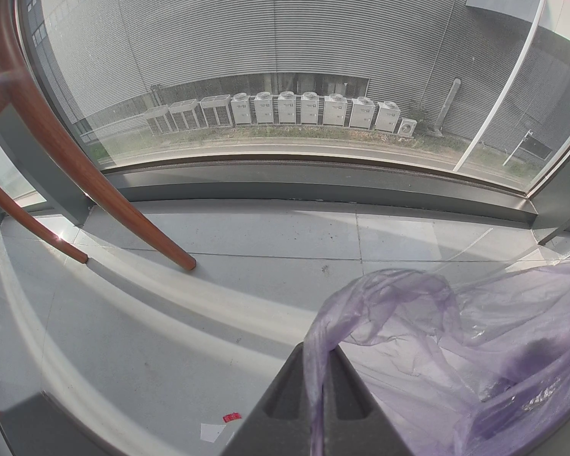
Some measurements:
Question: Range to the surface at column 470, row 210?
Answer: 376 millimetres from the camera.

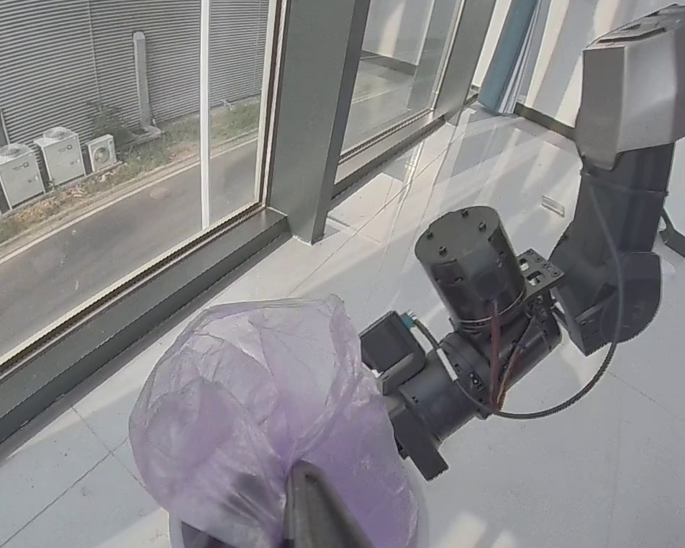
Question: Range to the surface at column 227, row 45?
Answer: 578 millimetres from the camera.

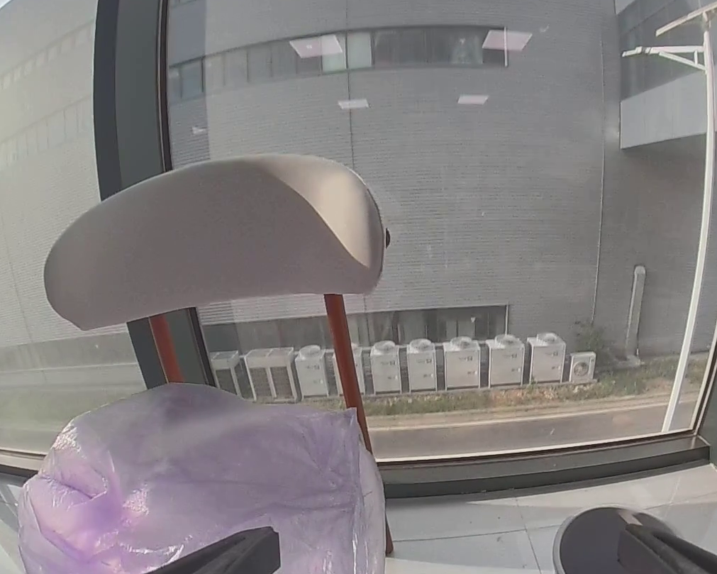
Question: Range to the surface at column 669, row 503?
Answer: 606 millimetres from the camera.

